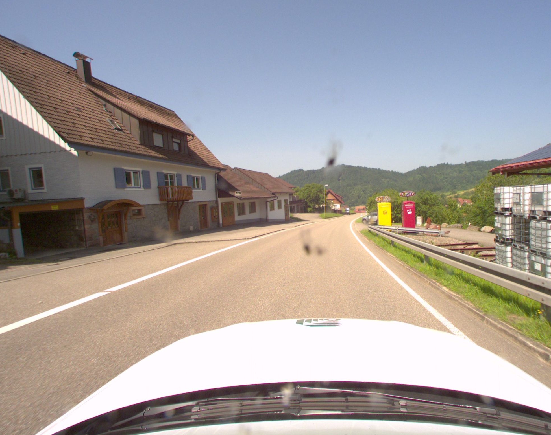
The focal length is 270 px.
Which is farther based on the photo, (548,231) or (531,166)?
(531,166)

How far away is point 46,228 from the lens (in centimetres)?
1706

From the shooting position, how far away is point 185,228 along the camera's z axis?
24.6 m

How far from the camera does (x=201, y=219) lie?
27.1 meters

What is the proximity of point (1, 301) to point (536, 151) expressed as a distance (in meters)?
30.2

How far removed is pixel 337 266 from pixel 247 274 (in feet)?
8.63

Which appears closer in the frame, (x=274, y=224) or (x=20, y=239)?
(x=20, y=239)

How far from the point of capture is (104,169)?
694 inches

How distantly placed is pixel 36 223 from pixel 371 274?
61.6ft

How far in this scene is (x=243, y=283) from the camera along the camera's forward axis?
645cm

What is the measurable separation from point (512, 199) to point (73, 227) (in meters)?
21.2

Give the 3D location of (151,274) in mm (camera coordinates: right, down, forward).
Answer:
(-3321, 1530, 8122)

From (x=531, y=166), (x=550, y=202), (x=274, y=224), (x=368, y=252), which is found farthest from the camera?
(x=274, y=224)

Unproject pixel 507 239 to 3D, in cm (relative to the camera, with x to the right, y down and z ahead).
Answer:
(919, 86, 962)

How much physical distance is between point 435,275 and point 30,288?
9.15 meters

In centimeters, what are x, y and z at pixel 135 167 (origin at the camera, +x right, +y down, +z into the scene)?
(-906, -330, 1976)

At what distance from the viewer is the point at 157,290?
6233 millimetres

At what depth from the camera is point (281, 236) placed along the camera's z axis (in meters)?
19.4

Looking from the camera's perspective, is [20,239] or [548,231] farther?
[20,239]

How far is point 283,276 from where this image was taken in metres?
6.86

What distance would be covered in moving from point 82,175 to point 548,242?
2093 cm

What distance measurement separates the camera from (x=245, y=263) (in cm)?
912

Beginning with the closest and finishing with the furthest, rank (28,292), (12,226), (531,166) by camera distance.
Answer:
(28,292)
(12,226)
(531,166)
